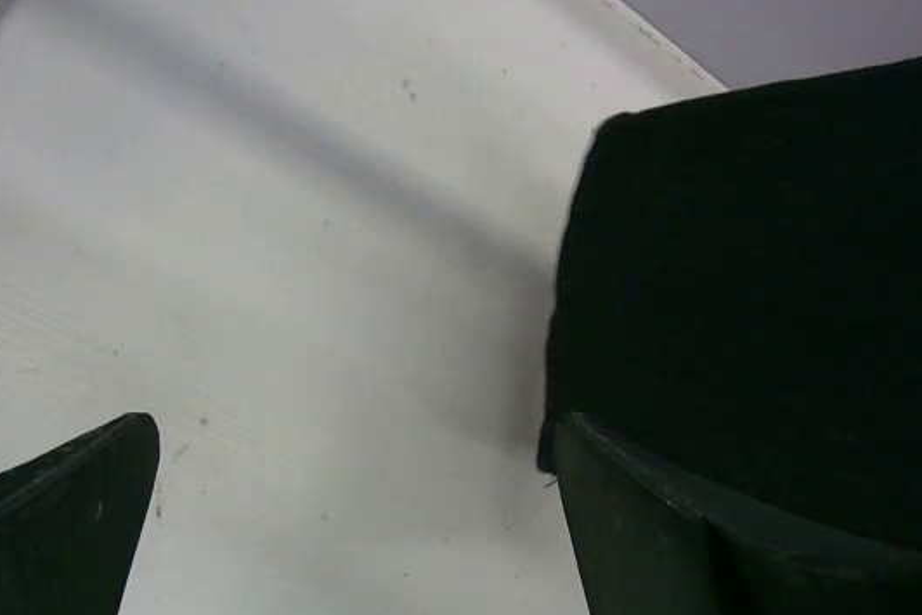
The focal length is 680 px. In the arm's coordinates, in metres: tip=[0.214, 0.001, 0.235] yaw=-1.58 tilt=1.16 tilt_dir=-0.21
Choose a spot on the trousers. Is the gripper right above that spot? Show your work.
Trousers: pixel (758, 274)
Going straight down, the gripper lands at: (179, 476)
Offset right in the picture ≈ 0.227 m
Offset up in the picture ≈ 0.088 m
Picture right, in the arm's axes = (cos(yaw), sin(yaw)) = (cos(-1.58), sin(-1.58)) = (-0.009, -1.000)
Picture up, in the arm's axes = (-sin(yaw), cos(yaw)) = (1.000, -0.009)
Move = offset right * picture right + offset up * picture up = 0.227 * (-0.009, -1.000) + 0.088 * (1.000, -0.009) = (0.086, -0.228) m
Target = tip + move = (0.214, 0.001) + (0.086, -0.228) = (0.300, -0.227) m
Distance to move = sqrt(0.086^2 + (-0.228)^2) = 0.244 m
Lined up (within 0.02 m)? 0.244 >= 0.02, so no
